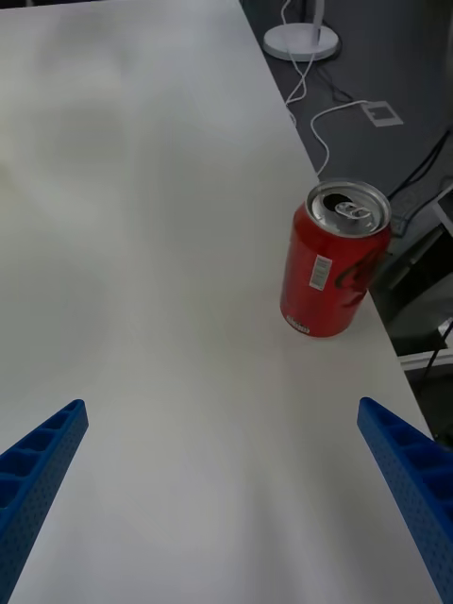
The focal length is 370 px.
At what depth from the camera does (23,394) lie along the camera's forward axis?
0.994 feet

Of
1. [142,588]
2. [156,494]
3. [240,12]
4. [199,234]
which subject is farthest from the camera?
[240,12]

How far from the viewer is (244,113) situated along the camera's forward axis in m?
0.53

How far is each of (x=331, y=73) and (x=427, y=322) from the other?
6.458 feet

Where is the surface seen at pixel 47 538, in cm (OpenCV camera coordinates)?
(-11.8, 15.6, 24.4)

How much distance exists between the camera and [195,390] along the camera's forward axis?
0.30 m

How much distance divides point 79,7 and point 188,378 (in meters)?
0.90

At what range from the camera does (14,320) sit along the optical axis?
34.5 centimetres

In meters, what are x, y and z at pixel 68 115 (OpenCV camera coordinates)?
(-0.234, -0.281, 0.549)

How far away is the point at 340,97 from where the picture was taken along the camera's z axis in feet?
6.35

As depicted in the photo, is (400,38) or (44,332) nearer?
(44,332)

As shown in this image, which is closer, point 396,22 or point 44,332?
point 44,332

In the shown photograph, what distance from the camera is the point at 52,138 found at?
517 millimetres

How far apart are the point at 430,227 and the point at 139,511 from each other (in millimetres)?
605

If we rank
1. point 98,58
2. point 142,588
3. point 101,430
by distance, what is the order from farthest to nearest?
point 98,58, point 101,430, point 142,588

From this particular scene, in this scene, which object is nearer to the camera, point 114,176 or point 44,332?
point 44,332

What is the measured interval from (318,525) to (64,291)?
296 millimetres

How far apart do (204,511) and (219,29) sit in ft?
2.64

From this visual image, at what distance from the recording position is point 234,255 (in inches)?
15.01

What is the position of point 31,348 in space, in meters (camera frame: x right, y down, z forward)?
(-0.172, 0.040, 0.327)

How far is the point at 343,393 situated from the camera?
29.3 centimetres

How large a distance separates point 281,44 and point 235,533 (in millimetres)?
2640

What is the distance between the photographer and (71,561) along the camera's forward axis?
0.24 meters
